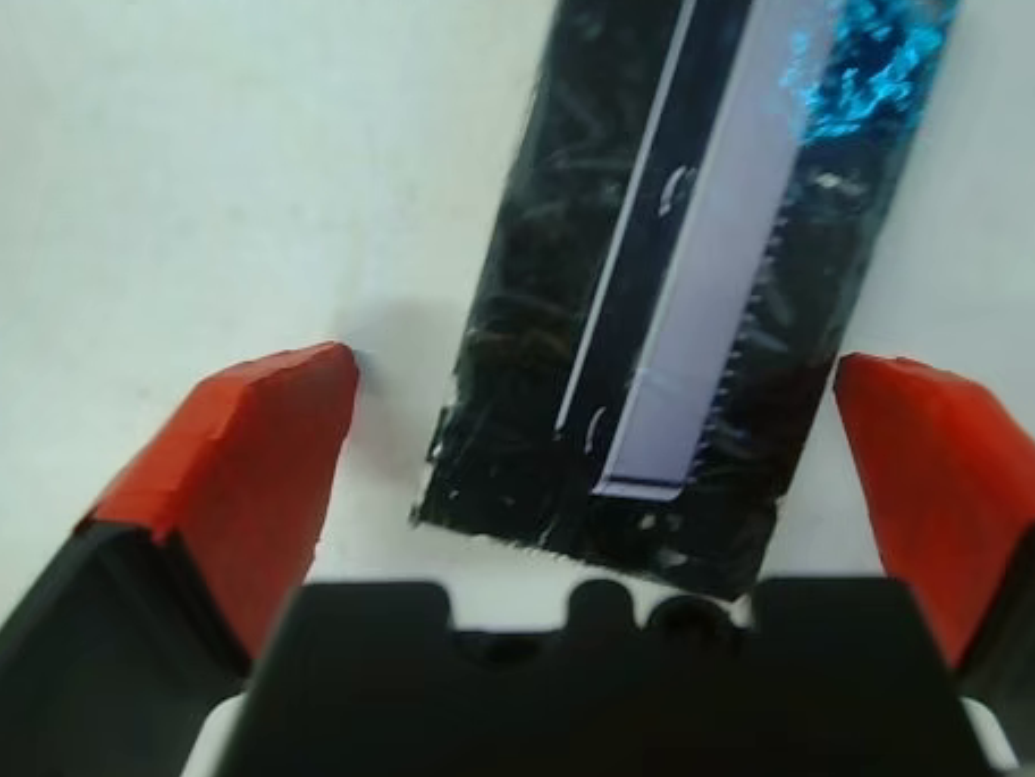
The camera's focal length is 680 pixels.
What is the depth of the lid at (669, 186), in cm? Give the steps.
Real span ~ 5.4 cm
Opposite edges: (521, 143), (869, 245)
Span in the image = sqrt((869 - 521)**2 + (245 - 143)**2) = 363 px
Depth = focal length * real span / span in the image = 680 * 5.4 / 363 = 10.1 cm
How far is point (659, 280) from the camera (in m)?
0.101
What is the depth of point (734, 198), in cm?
10.0
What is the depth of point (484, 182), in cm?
11.9
